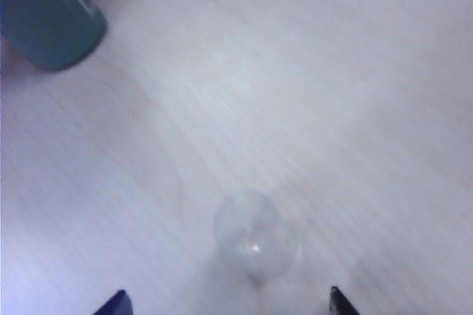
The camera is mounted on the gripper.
- distance, fingertips to the lid: 3.9cm
